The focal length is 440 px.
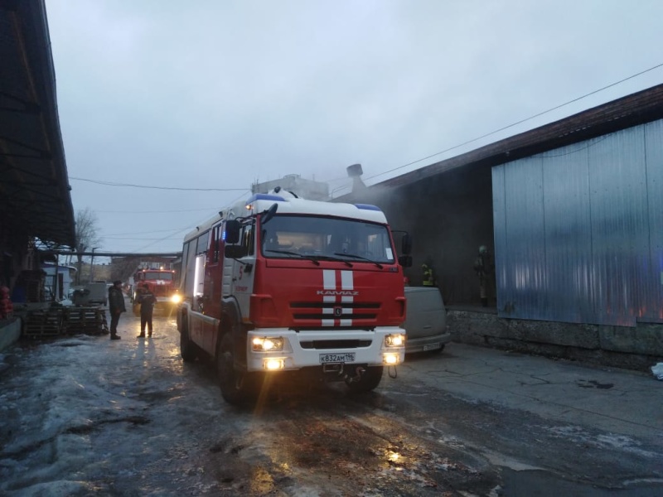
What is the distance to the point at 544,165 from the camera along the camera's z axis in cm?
984

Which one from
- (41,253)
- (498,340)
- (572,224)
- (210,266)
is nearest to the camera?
(210,266)

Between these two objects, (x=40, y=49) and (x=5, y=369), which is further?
(x=5, y=369)

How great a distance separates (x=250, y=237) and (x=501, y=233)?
7342mm

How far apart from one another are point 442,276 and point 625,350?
370 inches

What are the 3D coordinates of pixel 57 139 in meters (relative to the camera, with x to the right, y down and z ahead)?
(-5.18, -2.06, 8.36)

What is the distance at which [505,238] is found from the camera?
10.7m

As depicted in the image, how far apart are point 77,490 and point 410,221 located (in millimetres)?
16294

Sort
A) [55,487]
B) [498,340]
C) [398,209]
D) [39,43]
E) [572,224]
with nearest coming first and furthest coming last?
[55,487] → [39,43] → [572,224] → [498,340] → [398,209]

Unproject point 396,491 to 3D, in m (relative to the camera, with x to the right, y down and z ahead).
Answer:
(0.49, 1.84, 3.35)

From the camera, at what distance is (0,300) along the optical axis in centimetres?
1266

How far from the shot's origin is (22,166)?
1065 centimetres

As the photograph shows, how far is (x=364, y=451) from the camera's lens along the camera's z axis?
13.7 feet

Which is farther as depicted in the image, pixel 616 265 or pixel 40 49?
pixel 616 265

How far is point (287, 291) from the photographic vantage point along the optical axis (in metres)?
5.13

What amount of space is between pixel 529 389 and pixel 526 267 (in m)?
3.88

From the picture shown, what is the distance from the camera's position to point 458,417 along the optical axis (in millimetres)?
5441

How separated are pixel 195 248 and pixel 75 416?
4178mm

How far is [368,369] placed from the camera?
6.11m

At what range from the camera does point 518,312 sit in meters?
10.2

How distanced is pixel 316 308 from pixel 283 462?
1807 mm

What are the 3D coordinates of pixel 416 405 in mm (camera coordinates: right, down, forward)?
(1148, 2123, 5980)

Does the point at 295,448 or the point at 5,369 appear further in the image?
the point at 5,369
